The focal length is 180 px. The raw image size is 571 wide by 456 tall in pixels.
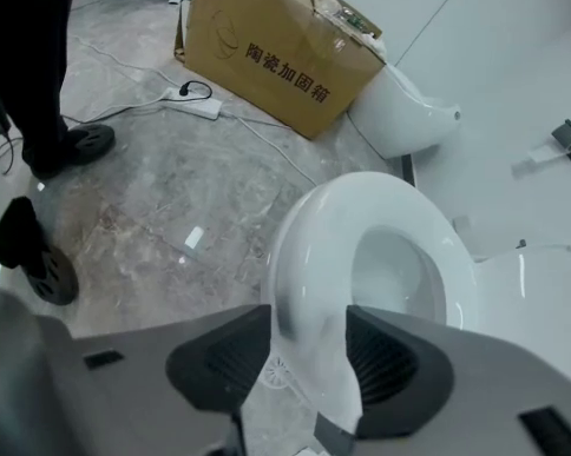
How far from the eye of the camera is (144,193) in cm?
43.5

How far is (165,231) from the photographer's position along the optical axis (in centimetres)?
44.3

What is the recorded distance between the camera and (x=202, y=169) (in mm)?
531

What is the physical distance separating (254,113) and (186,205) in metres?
0.499

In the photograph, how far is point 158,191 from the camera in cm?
45.5

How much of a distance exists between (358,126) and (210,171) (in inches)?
40.93

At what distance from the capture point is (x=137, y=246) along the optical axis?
15.76 inches

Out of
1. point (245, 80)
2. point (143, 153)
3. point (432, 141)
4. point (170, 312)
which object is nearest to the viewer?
point (170, 312)

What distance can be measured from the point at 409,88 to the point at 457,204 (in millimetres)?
737

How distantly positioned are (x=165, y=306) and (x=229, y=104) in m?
0.764

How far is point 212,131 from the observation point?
57.9 cm

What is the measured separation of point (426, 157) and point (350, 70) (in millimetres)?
1052

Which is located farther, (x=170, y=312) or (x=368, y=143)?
(x=368, y=143)

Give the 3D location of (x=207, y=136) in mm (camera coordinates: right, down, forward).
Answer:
(-284, -322, 564)

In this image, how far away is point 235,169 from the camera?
0.584 meters

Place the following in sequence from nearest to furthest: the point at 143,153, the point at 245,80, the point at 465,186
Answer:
the point at 143,153 < the point at 245,80 < the point at 465,186

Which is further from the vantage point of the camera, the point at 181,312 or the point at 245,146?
the point at 245,146

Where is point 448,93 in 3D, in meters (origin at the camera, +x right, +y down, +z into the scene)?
(1.332, -1.110, 0.873)

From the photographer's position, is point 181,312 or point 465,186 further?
point 465,186

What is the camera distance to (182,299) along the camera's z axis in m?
0.419

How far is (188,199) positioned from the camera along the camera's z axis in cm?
49.1

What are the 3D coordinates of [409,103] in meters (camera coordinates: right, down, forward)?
(0.701, -0.715, 0.731)

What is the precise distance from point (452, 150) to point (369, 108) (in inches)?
26.24
